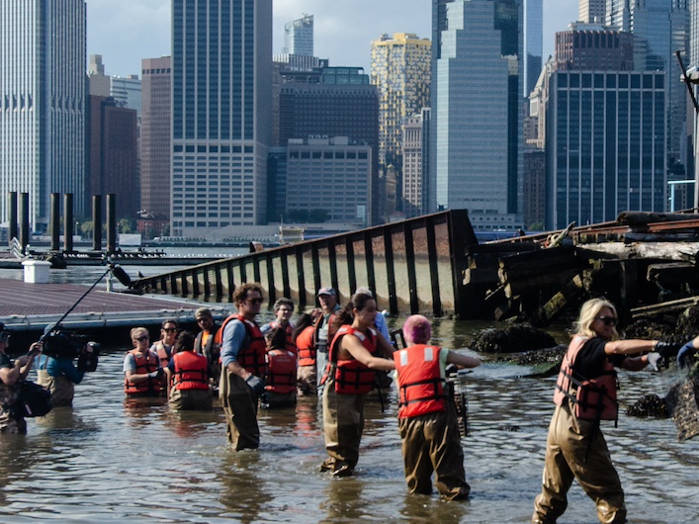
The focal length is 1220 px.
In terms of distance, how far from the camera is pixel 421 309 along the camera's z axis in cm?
3446

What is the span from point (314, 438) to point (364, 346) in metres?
3.59

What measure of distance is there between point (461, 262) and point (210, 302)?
15.4 metres

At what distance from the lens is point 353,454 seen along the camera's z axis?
11603 millimetres

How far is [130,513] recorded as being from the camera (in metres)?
10.4

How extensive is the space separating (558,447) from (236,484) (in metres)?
3.71

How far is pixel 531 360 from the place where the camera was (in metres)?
22.4

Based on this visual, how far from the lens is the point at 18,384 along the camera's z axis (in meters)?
14.6

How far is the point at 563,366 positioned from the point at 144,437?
7.32m

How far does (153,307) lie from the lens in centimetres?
3055

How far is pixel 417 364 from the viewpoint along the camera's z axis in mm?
9833

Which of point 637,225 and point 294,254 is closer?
point 637,225

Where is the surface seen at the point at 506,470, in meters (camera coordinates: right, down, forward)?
(1.57, 2.08, 12.15)

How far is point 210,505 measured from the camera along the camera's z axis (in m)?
10.6

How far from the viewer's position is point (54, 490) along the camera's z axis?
37.7ft

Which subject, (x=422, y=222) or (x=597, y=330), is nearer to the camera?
(x=597, y=330)

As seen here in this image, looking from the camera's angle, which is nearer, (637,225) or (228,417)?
(228,417)

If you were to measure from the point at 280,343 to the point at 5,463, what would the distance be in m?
4.97

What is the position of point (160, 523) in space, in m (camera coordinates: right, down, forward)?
(-1.47, 2.06, 9.96)

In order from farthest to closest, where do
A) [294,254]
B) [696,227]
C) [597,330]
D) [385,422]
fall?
1. [294,254]
2. [696,227]
3. [385,422]
4. [597,330]

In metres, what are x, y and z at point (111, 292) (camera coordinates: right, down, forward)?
(-7.42, 0.94, 39.82)

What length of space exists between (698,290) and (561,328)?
136 inches

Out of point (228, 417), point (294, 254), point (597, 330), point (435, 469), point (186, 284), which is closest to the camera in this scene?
point (597, 330)
